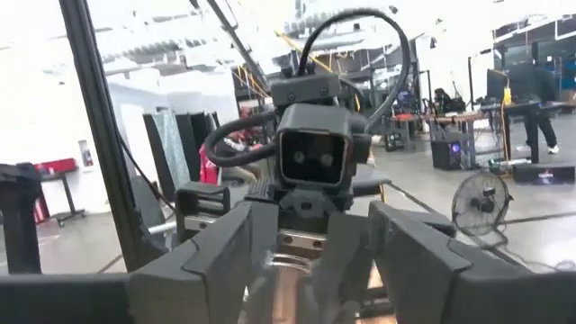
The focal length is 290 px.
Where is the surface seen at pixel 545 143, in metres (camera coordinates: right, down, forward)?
(3.441, -0.270, 3.811)

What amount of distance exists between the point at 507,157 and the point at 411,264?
4.837 metres

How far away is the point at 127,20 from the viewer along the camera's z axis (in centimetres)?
431.6

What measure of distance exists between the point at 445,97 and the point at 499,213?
11.386ft

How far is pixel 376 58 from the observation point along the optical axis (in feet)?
17.986

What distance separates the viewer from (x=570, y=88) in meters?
3.524

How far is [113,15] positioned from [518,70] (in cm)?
555.3

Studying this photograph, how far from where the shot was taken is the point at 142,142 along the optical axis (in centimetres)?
502.2

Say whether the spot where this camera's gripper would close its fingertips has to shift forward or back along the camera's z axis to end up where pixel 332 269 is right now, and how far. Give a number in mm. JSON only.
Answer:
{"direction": "forward", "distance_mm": 46}

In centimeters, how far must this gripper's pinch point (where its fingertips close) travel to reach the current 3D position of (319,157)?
8.8

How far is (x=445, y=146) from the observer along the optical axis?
4728 millimetres

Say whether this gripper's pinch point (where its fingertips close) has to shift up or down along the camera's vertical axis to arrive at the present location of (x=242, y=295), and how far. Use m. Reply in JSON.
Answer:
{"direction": "down", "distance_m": 0.021}

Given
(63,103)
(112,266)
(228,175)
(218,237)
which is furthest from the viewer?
(63,103)

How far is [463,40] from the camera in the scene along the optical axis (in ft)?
16.828

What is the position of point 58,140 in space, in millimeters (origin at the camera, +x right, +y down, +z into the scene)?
(-3799, -388, 4847)

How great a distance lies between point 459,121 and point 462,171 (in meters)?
0.857

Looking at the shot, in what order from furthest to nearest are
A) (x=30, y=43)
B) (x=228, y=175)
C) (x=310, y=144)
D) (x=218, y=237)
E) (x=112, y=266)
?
(x=30, y=43) → (x=228, y=175) → (x=112, y=266) → (x=310, y=144) → (x=218, y=237)

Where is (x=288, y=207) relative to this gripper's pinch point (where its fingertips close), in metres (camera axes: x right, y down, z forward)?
(-0.008, 0.012, 0.093)

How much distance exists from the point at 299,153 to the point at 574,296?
0.160m

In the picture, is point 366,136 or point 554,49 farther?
point 554,49

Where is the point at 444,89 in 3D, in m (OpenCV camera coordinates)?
(2.919, -1.367, 5.323)

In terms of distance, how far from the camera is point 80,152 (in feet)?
16.196

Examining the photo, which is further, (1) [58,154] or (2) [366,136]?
(1) [58,154]

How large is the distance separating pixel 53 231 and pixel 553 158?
7.353 m

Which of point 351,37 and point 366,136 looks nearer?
point 366,136

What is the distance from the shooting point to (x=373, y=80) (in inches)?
217.94

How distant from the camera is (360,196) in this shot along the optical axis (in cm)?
109.9
